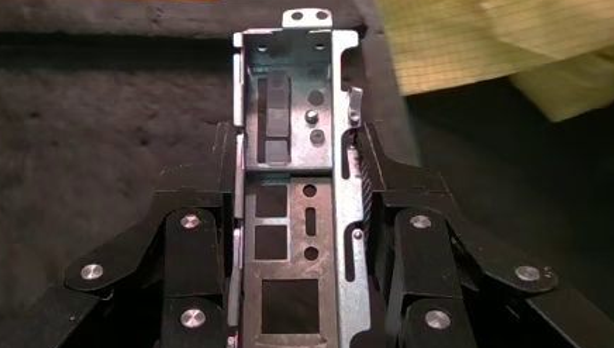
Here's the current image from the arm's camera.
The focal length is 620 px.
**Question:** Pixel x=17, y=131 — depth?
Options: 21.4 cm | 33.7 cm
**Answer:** 21.4 cm

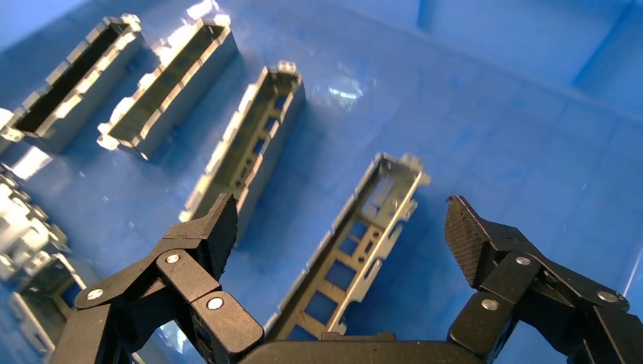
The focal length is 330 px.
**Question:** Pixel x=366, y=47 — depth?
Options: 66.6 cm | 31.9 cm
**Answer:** 31.9 cm

